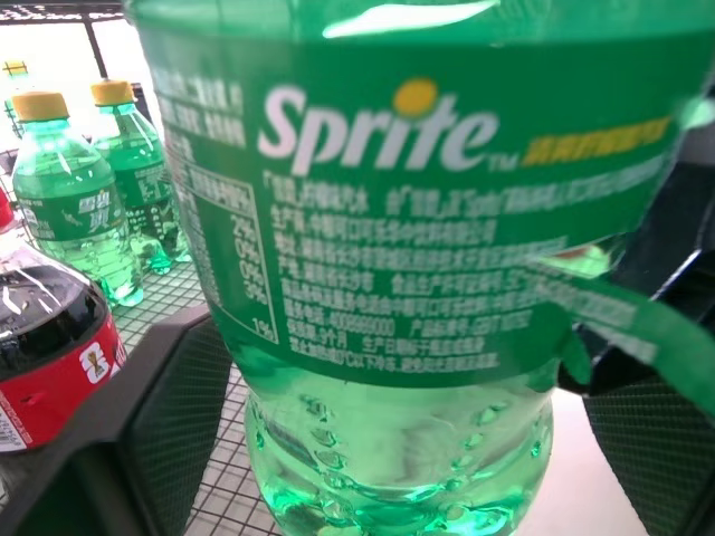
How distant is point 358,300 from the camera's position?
5.3 cm

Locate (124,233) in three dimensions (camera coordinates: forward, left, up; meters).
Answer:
(0.325, 0.171, 0.027)

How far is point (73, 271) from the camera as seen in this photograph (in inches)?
7.02

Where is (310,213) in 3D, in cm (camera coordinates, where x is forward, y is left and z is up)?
(4.8, 0.5, 0.6)

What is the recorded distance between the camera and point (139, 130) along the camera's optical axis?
0.352 m

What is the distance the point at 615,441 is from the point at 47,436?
187mm

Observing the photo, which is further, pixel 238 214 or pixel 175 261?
pixel 175 261

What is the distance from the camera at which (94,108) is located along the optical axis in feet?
1.116

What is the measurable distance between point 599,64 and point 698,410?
0.050 m

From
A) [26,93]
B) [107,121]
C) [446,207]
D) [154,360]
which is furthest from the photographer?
[107,121]

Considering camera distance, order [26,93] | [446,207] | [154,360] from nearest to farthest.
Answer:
1. [446,207]
2. [154,360]
3. [26,93]

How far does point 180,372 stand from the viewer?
0.067 metres

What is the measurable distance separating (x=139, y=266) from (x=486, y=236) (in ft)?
1.169

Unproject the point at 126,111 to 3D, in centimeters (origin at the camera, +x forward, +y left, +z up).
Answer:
(34.8, 18.1, 12.6)

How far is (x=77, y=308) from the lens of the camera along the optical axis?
16.8 centimetres

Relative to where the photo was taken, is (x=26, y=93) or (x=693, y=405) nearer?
(x=693, y=405)

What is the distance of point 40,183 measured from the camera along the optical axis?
28.0 cm

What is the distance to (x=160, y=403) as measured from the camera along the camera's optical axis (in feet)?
0.203

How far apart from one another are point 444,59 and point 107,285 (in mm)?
339

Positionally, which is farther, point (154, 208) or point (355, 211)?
point (154, 208)

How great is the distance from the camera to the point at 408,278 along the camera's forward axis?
0.050 metres
